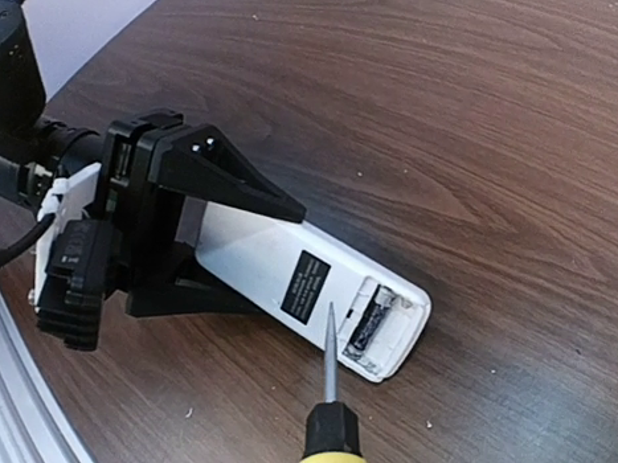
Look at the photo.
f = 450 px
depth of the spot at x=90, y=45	62.0 cm
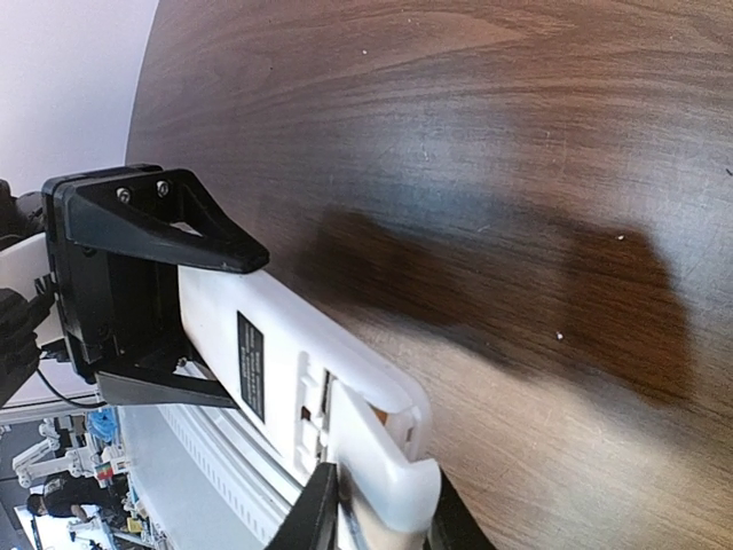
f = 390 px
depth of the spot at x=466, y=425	16.0 cm
